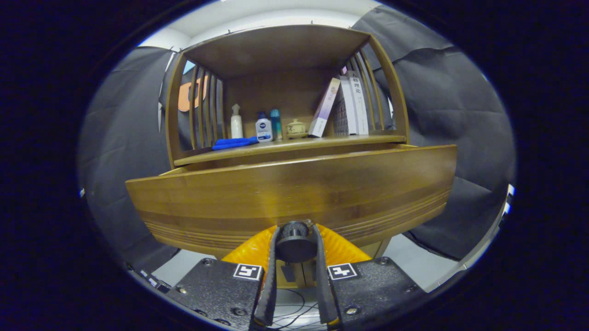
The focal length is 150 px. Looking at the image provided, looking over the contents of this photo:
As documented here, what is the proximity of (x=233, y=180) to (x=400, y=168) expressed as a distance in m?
0.17

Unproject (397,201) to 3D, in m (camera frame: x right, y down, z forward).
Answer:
(0.117, 0.046, 0.142)

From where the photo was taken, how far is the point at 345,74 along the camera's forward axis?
1.267 feet

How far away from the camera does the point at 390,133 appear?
12.14 inches

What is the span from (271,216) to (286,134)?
482 mm

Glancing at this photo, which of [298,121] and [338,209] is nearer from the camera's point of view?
[338,209]

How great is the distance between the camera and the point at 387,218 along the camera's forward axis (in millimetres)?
147

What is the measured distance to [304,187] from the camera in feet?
0.43

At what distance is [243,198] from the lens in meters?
0.13

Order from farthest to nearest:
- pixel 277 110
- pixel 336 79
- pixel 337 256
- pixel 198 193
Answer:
pixel 277 110
pixel 336 79
pixel 198 193
pixel 337 256

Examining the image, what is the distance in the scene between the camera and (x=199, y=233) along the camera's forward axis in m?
0.14

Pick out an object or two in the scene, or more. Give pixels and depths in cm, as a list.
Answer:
- blue cloth [233, 143]: 43.7 cm
- countertop [294, 146]: 25.7 cm
- drawer knob [294, 246]: 9.9 cm

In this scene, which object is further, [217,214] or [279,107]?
[279,107]

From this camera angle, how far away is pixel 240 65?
390 millimetres

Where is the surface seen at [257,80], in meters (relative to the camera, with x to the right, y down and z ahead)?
(-0.176, -0.428, 0.508)

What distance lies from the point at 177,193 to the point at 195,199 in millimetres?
31

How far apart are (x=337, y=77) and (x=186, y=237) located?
0.61 meters

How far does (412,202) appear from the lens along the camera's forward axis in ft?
0.47
